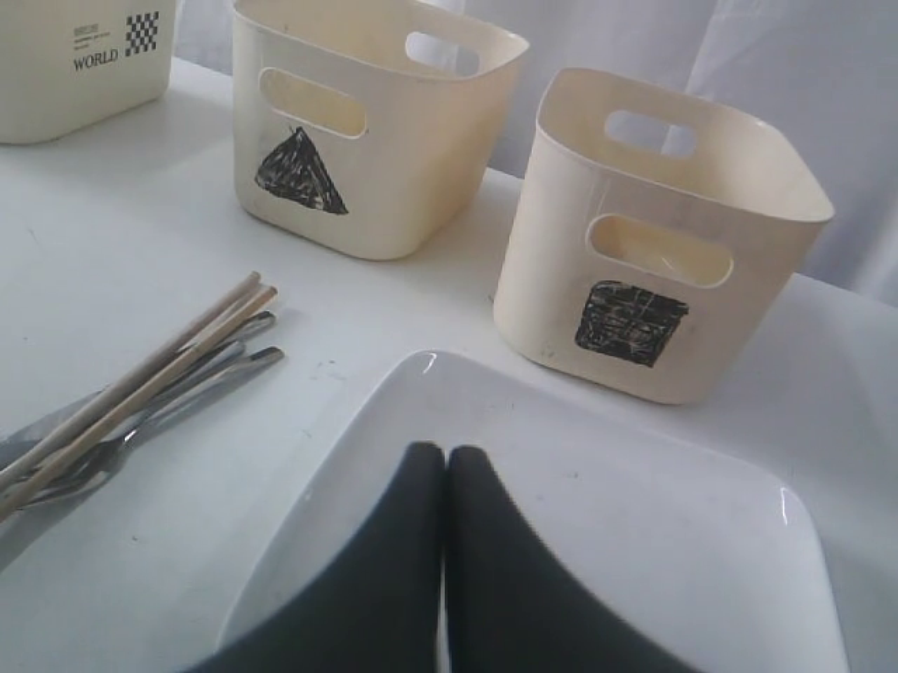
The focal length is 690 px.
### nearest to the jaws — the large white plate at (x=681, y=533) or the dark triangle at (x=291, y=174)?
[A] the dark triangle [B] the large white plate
B

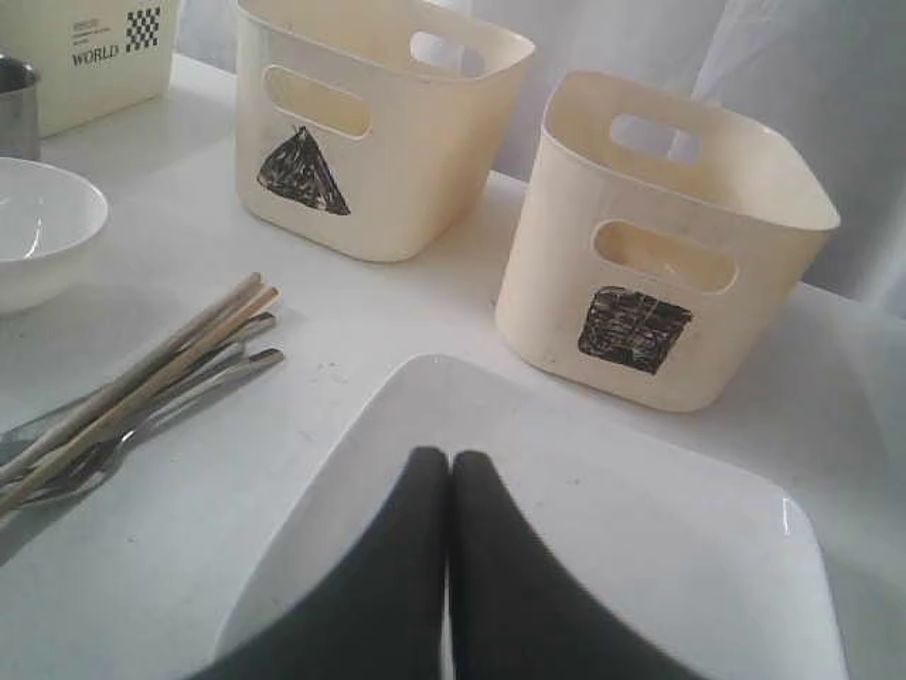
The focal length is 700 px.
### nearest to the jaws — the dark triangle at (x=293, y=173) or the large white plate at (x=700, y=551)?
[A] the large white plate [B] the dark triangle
A

